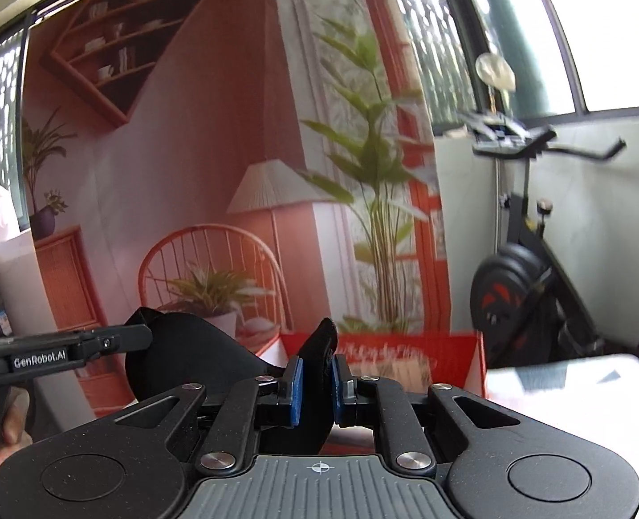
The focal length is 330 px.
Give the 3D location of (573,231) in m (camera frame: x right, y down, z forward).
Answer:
(0.981, -0.129, 1.010)

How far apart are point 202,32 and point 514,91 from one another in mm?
1390

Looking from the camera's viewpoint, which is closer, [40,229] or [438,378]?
[438,378]

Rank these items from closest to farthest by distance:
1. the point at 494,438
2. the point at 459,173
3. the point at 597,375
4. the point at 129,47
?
the point at 494,438, the point at 597,375, the point at 129,47, the point at 459,173

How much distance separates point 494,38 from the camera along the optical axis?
1.280 meters

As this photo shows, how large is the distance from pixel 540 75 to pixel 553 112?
0.192 m

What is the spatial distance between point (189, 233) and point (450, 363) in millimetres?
737

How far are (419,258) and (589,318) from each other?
576 millimetres

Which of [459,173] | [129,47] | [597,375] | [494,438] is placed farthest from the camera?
[459,173]

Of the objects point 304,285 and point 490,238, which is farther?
point 490,238

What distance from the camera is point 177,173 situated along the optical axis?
843mm

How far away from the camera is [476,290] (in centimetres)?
126.6

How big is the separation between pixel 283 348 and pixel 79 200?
0.773 m

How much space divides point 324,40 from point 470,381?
957mm

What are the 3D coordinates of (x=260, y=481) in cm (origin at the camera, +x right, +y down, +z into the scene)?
(-1.1, 4.0, 4.9)

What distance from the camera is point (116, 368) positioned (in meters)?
0.875

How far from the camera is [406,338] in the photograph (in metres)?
0.455

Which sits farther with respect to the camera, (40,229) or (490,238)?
(490,238)

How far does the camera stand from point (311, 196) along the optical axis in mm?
916

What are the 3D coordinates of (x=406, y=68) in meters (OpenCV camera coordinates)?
(0.273, -0.608, 0.904)

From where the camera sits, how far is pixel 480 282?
1232mm

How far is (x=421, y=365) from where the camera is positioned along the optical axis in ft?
1.476

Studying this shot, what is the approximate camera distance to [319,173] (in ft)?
2.981
